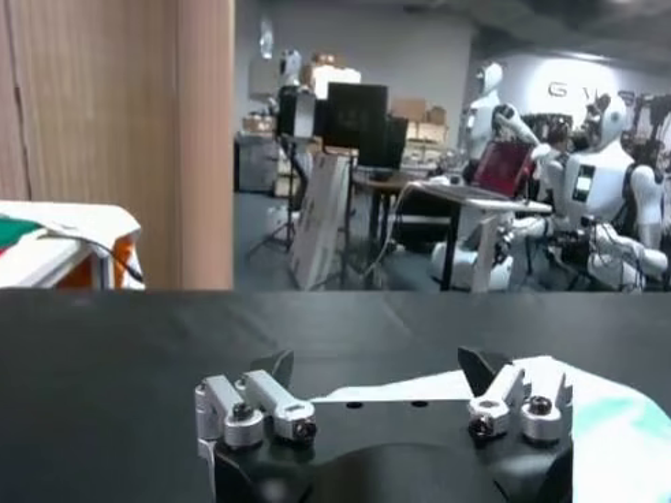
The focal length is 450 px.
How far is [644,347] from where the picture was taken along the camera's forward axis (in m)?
0.558

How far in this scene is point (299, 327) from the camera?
54.7 cm

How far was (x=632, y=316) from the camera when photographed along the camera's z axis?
0.663m

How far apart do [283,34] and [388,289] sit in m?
5.436

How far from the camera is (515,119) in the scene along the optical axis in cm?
279.2

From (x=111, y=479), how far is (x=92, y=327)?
243 millimetres

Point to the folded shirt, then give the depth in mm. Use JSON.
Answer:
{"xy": [621, 432], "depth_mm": 337}

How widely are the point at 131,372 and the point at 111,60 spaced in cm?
155.4

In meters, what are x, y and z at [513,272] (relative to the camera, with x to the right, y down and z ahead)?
(1.473, 0.175, 3.632)

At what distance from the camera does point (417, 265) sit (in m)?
3.672

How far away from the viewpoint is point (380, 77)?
6.949 m

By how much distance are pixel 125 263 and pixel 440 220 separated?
3511mm

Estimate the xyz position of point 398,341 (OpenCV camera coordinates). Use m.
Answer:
(0.075, 0.106, 0.530)

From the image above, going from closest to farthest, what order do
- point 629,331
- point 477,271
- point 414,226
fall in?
point 629,331
point 477,271
point 414,226

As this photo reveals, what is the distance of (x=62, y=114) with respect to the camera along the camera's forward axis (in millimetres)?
1579

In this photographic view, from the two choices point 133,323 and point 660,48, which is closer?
point 133,323

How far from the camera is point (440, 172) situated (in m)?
3.307

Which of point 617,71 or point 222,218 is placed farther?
point 617,71
